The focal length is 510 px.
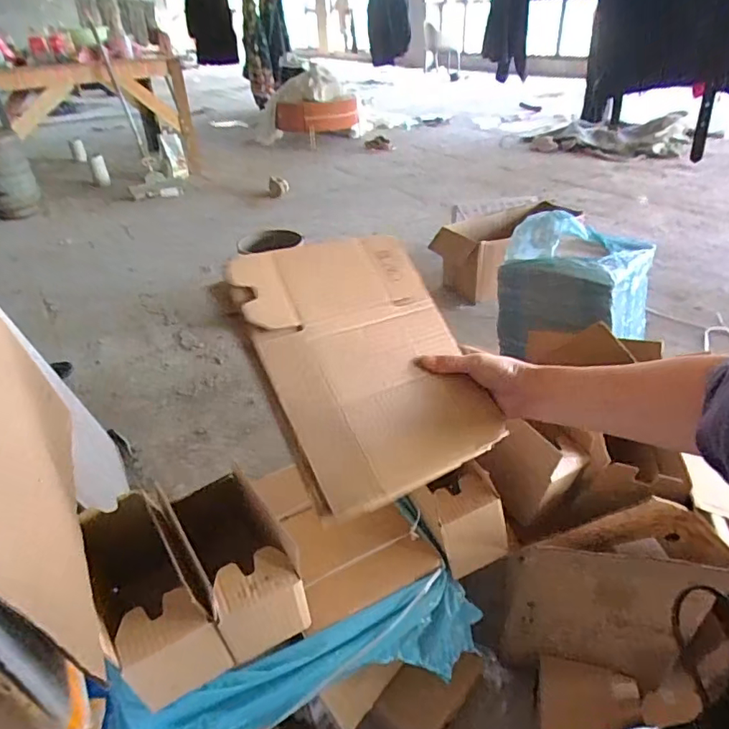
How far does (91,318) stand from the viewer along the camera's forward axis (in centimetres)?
217.0

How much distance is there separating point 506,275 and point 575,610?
661 millimetres

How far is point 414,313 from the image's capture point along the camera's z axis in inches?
22.02

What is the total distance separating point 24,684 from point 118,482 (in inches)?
43.61

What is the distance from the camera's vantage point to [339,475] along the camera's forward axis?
1.489ft

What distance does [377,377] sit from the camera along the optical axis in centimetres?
50.4

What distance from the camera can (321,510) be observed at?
46.0 cm

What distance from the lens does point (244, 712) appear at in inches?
24.09

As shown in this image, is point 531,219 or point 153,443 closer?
point 531,219

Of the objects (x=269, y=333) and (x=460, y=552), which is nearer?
(x=269, y=333)

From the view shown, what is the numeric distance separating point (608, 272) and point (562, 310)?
11.9 cm

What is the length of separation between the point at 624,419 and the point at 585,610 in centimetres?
49.7

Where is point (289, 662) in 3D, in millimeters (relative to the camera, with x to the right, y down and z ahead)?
(-90, 359, 618)

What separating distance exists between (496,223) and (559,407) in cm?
183.0

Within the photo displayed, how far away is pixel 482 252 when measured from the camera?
195.5 cm

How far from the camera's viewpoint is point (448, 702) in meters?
0.858

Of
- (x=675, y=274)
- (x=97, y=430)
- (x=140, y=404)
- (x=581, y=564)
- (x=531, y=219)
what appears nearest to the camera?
(x=581, y=564)

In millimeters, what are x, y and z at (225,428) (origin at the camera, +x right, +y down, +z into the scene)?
(-415, 192, 1533)

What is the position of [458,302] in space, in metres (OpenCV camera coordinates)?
(0.390, -0.259, 2.140)

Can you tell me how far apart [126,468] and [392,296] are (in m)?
1.149

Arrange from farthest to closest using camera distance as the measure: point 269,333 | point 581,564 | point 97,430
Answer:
1. point 97,430
2. point 581,564
3. point 269,333

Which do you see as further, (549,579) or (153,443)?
(153,443)

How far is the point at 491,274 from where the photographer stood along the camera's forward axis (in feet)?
6.517
